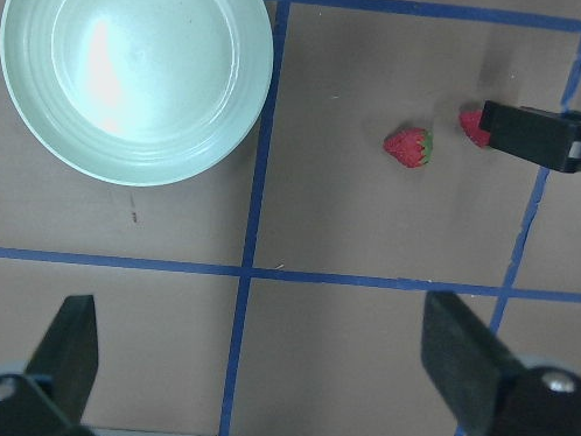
How much does the wrist need to advance for the fingertips to be even with the plate near (137,47)? Measure in cm. 28
Q: lateral offset of the plate near (137,47) from the end effector's fingertips. Measure in cm. 8 left
In the image seen by the wrist camera, must the arm shift upward or downward to aim at the plate near (137,47)? up
